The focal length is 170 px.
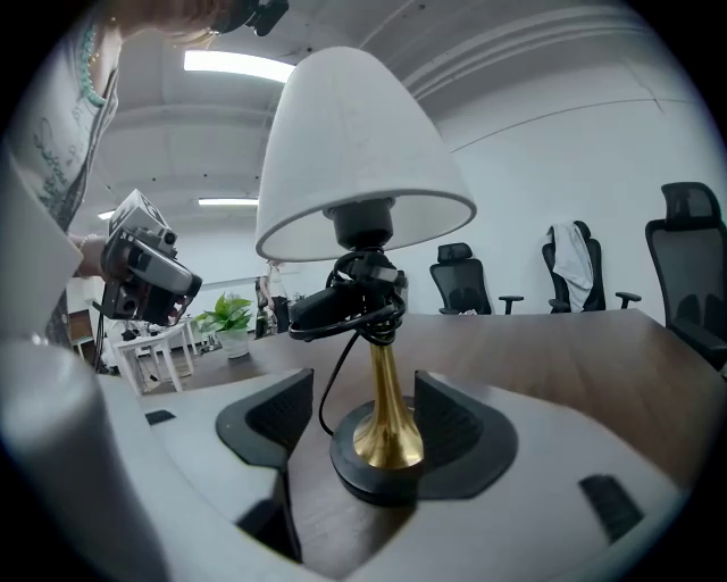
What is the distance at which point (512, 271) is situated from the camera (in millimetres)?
1229

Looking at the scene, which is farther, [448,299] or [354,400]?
[448,299]

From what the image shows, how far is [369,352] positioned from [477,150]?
2044 millimetres

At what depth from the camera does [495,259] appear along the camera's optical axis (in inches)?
52.60

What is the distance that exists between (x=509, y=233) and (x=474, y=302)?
0.701 m

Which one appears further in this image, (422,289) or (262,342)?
(422,289)

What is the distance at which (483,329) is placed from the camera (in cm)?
41.2

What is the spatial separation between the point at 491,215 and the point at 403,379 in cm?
171.9

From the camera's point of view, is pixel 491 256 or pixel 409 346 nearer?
pixel 409 346

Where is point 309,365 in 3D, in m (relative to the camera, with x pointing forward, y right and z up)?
(0.388, -0.133, -0.184)

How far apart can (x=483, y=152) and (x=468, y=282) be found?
1291 mm

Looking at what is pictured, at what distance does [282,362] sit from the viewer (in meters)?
0.424

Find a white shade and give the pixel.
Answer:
(357, 149)

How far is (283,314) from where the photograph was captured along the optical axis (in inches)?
85.75

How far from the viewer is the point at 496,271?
1.343m

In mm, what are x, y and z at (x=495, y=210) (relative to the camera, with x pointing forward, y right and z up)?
(1254, 1197, 718)

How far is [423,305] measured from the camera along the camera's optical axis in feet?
6.634

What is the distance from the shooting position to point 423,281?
6.509 ft
